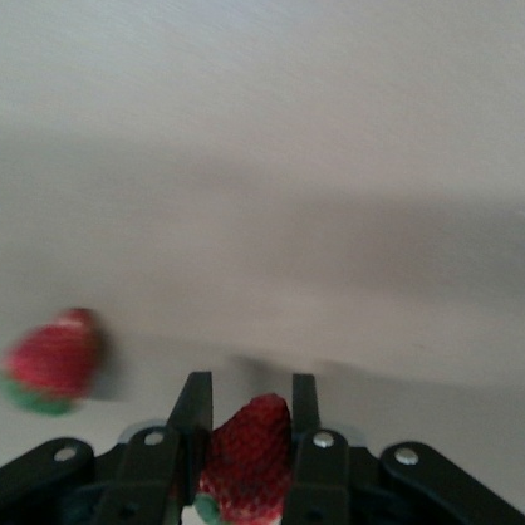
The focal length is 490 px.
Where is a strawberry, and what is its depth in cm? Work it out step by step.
Location: (49, 368)
Opposite edges: (33, 331), (84, 396)
Span in the image = √((84 - 33)² + (396 - 331)²) = 83 px
True span ≈ 3.0 cm
Distance from the camera = focal length × true span / span in the image = 490 × 3.0 / 83 = 17.7 cm
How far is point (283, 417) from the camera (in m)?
0.151
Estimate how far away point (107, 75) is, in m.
0.164
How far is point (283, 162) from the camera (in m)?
0.162
